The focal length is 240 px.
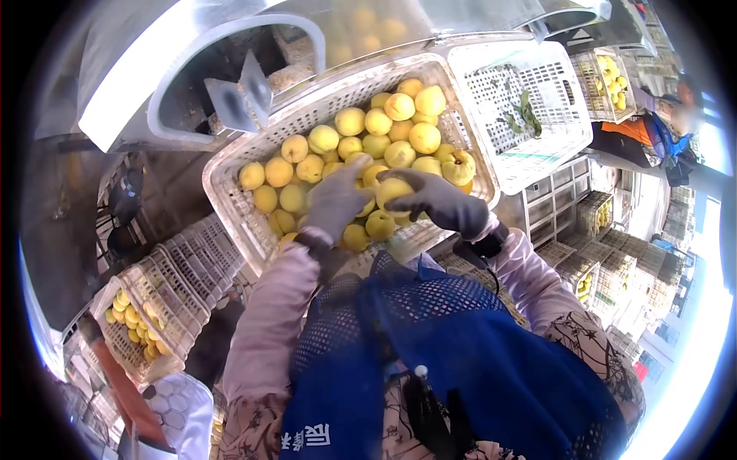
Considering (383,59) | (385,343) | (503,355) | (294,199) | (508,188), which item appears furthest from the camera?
(294,199)

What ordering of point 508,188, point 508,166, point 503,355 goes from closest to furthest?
point 503,355
point 508,188
point 508,166

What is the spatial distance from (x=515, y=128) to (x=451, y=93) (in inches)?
18.74

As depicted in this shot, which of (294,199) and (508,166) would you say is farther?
(508,166)

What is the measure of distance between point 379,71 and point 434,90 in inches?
4.98

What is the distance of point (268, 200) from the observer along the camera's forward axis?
53.1cm

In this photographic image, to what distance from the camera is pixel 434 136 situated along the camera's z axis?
1.529ft

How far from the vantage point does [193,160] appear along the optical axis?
3.561 feet

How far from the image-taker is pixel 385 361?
19.3 centimetres

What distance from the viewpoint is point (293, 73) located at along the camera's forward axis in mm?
266

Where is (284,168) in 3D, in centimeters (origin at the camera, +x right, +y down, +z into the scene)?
(-22.2, -16.0, 50.6)

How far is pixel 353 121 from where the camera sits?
0.497 meters

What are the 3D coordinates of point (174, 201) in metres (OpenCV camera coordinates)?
(-1.067, -0.182, 0.867)

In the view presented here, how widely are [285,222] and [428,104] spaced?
0.431m

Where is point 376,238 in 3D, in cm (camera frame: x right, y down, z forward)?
(-0.5, 0.6, 54.0)

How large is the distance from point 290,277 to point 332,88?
0.317m

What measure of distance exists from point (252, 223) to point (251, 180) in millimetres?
106

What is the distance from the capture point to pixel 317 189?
0.398 meters

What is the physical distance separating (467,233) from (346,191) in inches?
8.42

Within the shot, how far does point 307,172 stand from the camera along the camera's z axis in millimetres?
529

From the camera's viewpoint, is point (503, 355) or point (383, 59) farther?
point (383, 59)

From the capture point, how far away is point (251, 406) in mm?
162
